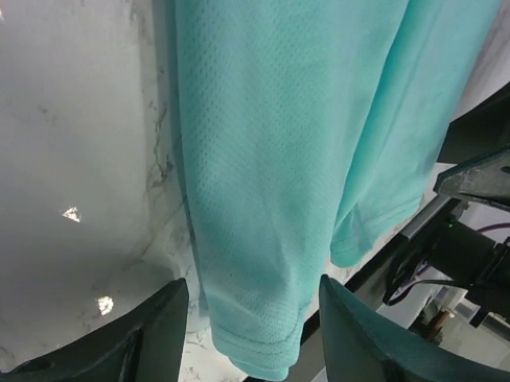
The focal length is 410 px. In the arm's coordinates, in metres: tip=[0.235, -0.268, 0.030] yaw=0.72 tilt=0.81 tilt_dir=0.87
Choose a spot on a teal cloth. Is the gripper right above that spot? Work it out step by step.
Teal cloth: pixel (319, 91)
Going straight down, the gripper lands at: (250, 287)
Error right in the picture ~ 0.031 m
Error up in the picture ~ 0.064 m
Picture right, in the arm's axes = (cos(yaw), sin(yaw)) = (cos(0.72), sin(0.72)) = (0.752, 0.659)
Picture up, in the arm's axes = (-sin(yaw), cos(yaw)) = (-0.659, 0.752)
Move = error right * picture right + error up * picture up = 0.031 * (0.752, 0.659) + 0.064 * (-0.659, 0.752) = (-0.019, 0.069) m
Target = tip + move = (0.235, -0.268) + (-0.019, 0.069) = (0.216, -0.199) m
Distance to move = sqrt((-0.019)**2 + 0.069**2) = 0.072 m
Lined up (within 0.02 m)? 0.072 >= 0.02, so no
